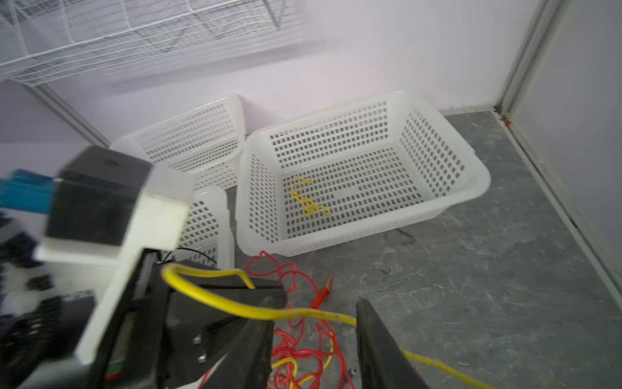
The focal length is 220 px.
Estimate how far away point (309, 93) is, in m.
0.559
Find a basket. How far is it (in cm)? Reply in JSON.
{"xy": [392, 165], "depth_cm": 44.8}
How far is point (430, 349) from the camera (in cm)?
27.0
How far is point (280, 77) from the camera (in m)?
0.536
